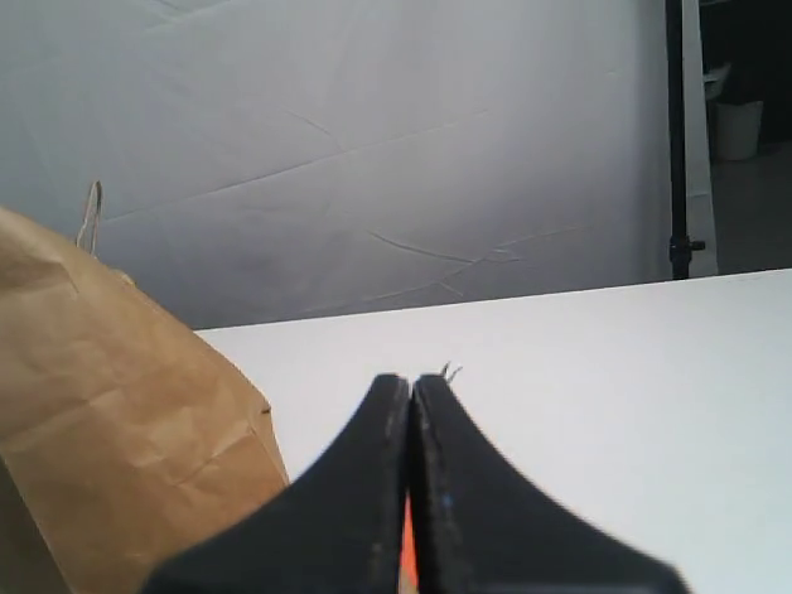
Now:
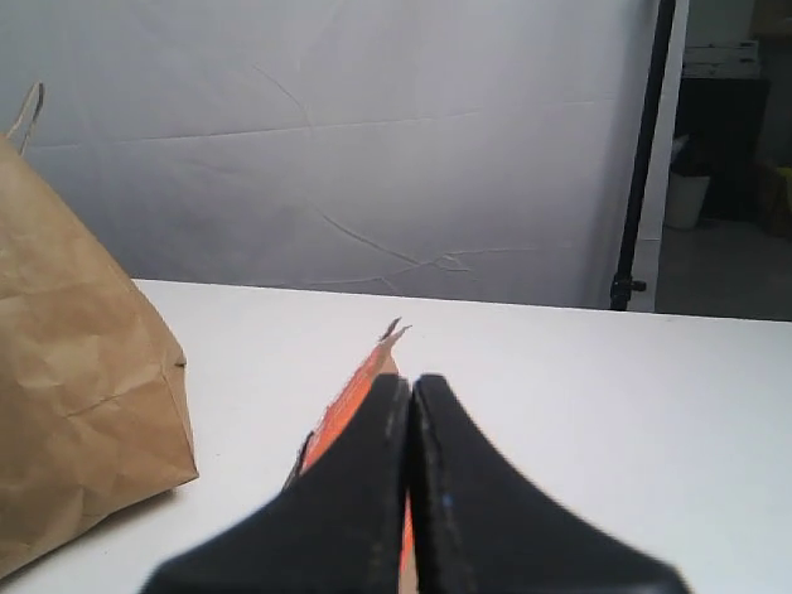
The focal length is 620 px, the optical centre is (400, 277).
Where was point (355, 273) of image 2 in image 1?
[411, 282]
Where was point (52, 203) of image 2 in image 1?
[128, 298]
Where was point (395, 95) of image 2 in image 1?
[417, 106]
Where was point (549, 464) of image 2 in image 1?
[624, 453]
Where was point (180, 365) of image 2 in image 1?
[266, 411]
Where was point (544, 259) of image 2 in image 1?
[594, 235]
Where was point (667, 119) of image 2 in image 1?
[694, 73]
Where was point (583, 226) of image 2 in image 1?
[628, 195]
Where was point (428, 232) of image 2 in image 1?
[474, 230]
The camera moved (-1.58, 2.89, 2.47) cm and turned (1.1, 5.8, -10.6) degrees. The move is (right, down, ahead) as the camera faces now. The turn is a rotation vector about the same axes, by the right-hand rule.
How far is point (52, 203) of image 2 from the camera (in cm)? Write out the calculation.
Same point in image 1: (128, 298)
Lens distortion: small
Corrected for the turn = (128, 298) rotated by (-1.1, -5.8, 10.6) degrees = (49, 252)
Disparity in y = 252 − 203 = 49 px
Pixels from centre = 252 − 277 = -25 px
Depth = (focal length × move down − pixels from centre × move ahead) ÷ disparity = (620 × 2.89 − (-25) × 2.47) ÷ 49 = (1791.8 − (-61.75)) ÷ 49 = 1853.55 ÷ 49 = 37.8 cm
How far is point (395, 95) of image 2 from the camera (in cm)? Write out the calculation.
Same point in image 1: (417, 106)
Lens distortion: small
Corrected for the turn = (417, 106) rotated by (-1.1, -5.8, 10.6) degrees = (385, 119)
Disparity in y = 119 − 95 = 24 px
Pixels from centre = 119 − 277 = -158 px
Depth = (focal length × move down − pixels from centre × move ahead) ÷ disparity = (620 × 2.89 − (-158) × 2.47) ÷ 24 = (1791.8 − (-390.26)) ÷ 24 = 2182.06 ÷ 24 = 90.9 cm
